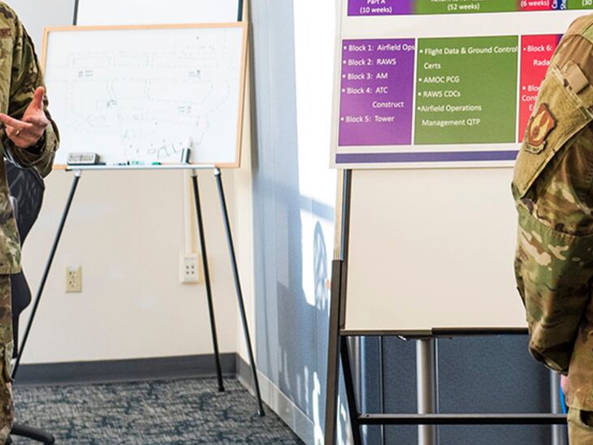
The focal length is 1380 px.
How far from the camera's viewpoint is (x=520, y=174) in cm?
185

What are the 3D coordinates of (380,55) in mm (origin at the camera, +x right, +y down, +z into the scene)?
(180, -359, 2964)

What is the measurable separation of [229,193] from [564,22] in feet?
11.0

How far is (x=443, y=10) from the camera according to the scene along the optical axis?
2.96 m

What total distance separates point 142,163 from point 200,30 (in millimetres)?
565

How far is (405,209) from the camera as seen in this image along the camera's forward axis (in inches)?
116

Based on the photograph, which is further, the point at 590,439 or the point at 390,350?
the point at 390,350

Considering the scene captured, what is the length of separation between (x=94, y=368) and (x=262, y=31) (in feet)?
5.72

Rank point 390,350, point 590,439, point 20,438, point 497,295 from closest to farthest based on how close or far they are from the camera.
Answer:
point 590,439, point 497,295, point 390,350, point 20,438

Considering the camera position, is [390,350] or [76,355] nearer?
[390,350]

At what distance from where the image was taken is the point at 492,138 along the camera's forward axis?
2949 millimetres

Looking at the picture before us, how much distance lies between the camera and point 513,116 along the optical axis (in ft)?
9.64

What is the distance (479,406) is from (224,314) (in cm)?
230

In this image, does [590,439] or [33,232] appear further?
[33,232]

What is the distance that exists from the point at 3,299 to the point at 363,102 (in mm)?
860

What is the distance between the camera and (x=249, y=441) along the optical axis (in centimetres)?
501

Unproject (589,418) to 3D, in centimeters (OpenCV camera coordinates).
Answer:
(40, 27, 186)

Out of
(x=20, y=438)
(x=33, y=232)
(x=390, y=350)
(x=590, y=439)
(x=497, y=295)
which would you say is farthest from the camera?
(x=33, y=232)

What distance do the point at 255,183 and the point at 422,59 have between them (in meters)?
2.76

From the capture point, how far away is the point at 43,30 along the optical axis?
5883mm

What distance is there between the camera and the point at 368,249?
291 centimetres

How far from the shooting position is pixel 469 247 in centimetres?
291

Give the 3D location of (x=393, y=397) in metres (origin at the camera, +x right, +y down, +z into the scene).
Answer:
(0.28, 0.51, 4.04)
